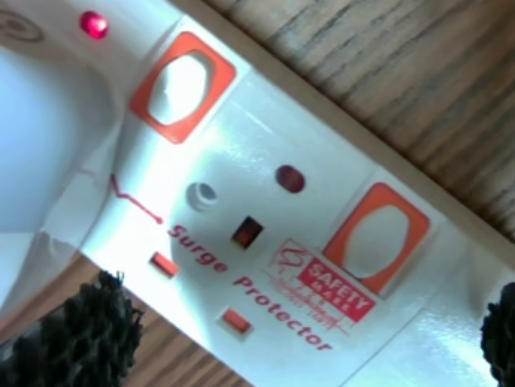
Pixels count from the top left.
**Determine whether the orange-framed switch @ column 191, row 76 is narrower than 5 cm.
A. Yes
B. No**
A. Yes

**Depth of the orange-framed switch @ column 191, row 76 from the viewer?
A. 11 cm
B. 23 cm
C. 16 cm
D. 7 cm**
A. 11 cm

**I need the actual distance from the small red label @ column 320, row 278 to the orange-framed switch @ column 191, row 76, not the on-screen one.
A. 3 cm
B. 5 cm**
B. 5 cm

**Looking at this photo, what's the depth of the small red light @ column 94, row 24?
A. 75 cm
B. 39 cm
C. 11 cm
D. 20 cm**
C. 11 cm

